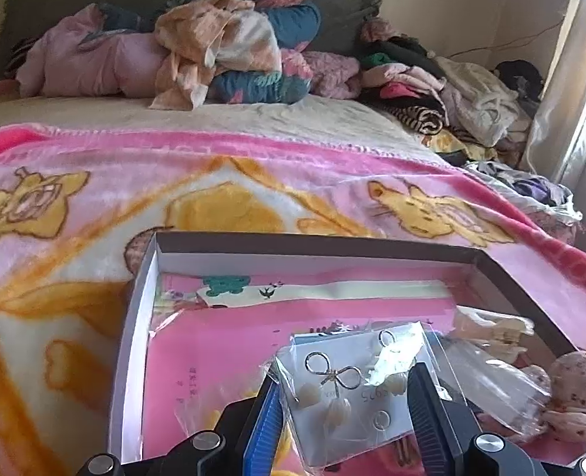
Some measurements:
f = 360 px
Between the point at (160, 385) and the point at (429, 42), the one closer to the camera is the point at (160, 385).
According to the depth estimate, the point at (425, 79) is 57.5 inches from the camera.
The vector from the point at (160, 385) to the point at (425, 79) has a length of 65.0 inches.
